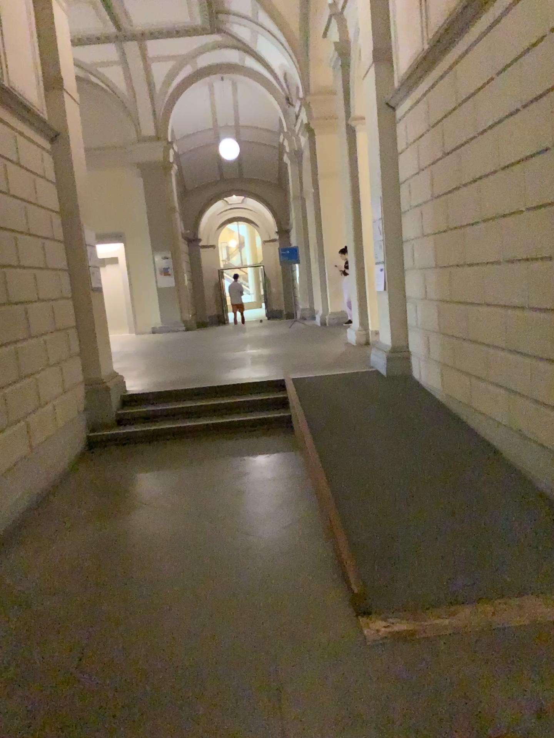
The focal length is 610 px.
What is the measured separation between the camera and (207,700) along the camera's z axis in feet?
7.25

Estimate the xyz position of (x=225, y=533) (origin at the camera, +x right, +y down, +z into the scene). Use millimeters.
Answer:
(-318, 998, 3676)

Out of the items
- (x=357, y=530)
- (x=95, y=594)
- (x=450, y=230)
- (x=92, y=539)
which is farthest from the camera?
(x=450, y=230)

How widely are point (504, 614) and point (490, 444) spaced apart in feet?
6.32

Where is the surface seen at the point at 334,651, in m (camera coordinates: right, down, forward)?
(0.22, 1.13, 2.43)

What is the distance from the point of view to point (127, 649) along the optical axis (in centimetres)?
257

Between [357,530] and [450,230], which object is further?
[450,230]

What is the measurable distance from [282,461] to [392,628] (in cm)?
247

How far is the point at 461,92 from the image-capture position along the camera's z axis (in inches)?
169

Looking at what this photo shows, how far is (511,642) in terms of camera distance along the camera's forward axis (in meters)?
2.39

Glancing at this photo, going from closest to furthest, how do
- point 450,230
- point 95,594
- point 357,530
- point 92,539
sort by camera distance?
point 95,594 < point 357,530 < point 92,539 < point 450,230

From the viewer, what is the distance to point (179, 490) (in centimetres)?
451

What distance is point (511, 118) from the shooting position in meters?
3.56

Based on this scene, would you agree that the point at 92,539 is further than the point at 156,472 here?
No

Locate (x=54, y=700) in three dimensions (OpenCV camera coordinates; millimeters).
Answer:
(-837, 1252, 2301)

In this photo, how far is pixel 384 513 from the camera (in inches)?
138

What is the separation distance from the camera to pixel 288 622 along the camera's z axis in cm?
266

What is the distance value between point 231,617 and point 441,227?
3.49 meters

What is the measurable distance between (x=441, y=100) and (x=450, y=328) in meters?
1.78

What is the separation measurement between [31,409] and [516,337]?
3.49 metres

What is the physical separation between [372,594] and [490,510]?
1036 mm

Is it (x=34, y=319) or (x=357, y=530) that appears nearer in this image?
(x=357, y=530)

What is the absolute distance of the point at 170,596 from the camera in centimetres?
296
